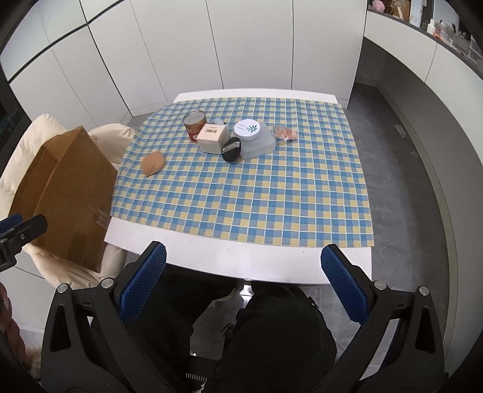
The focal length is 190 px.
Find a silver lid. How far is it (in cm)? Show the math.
Location: (194, 117)
Opposite edges: (183, 123), (204, 112)
Apparent size = sqrt((204 - 183)^2 + (123 - 112)^2) = 24 px
True size: about 5.3 cm
Depth = focal length * true size / apparent size = 190 * 5.3 / 24 = 42.0 cm
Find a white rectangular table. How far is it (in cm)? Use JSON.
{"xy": [241, 257], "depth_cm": 29.2}
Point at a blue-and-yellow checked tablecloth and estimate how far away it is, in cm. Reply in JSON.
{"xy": [272, 193], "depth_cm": 34.4}
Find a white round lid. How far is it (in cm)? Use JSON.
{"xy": [247, 129], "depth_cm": 37.8}
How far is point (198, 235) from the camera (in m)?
0.318
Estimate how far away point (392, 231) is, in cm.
67.7
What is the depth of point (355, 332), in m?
0.492
